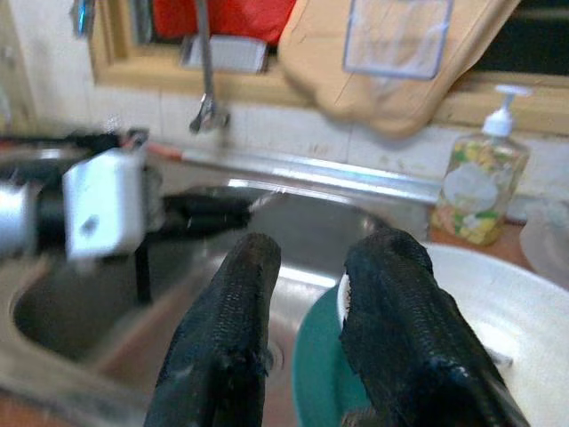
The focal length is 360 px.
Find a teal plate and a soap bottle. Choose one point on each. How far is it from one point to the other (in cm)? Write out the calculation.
Teal plate: pixel (329, 390), depth ≈ 20.3 cm
Soap bottle: pixel (486, 165), depth ≈ 40.1 cm
Offset in the image plane ≈ 25.8 cm
Depth offset = 40.1 - 20.3 = 19.8 cm
Total distance = √(offset in the image plane² + depth offset²) = √(25.8² + 19.8²) = 32.5 cm
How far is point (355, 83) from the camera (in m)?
0.532
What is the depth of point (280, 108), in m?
0.607
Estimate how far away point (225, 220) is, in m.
0.260
